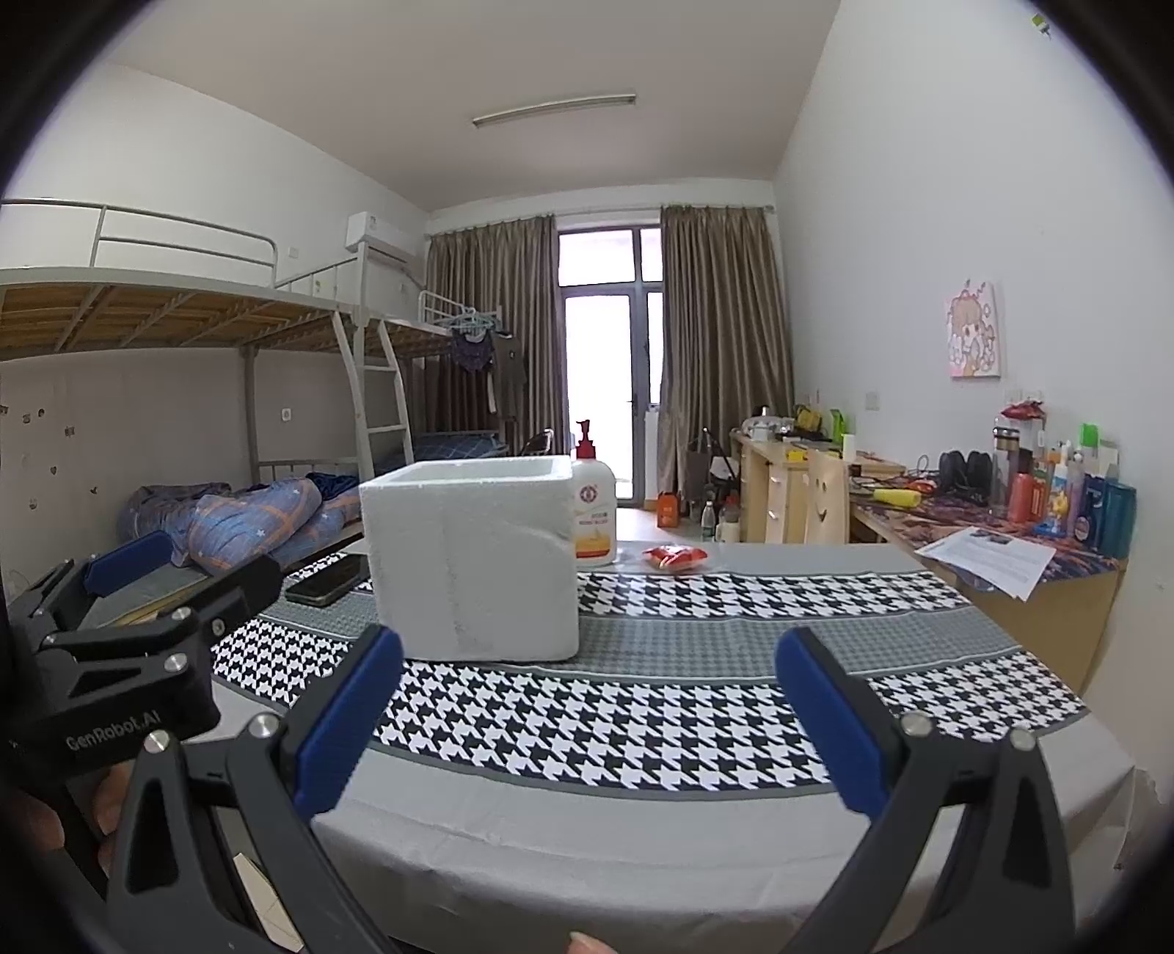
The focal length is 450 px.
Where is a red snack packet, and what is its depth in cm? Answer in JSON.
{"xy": [674, 558], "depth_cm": 57.7}
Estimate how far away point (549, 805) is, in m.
0.219
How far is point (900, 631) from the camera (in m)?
0.374
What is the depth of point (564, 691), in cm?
33.7
